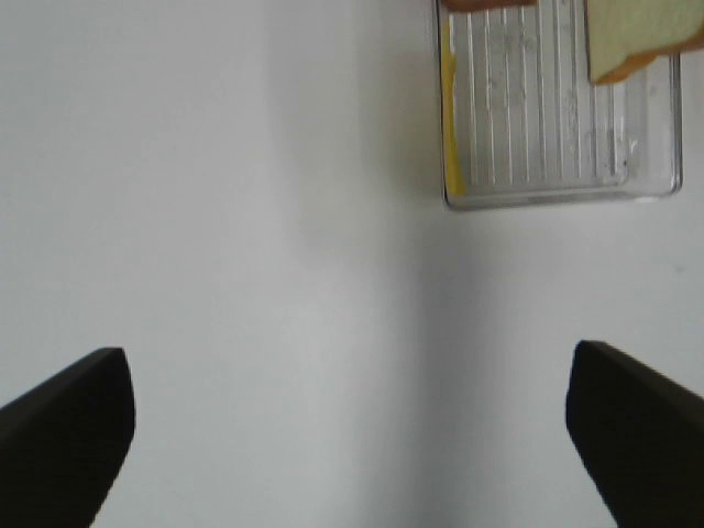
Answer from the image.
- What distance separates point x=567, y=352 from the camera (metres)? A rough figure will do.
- 0.36 metres
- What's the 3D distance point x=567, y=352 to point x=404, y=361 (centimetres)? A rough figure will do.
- 11 centimetres
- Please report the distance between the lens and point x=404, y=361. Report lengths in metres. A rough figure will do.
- 0.36 metres
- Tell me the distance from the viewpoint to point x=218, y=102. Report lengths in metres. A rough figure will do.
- 0.36 metres
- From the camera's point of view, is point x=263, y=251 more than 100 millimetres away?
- yep
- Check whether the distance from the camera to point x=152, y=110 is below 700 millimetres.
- yep
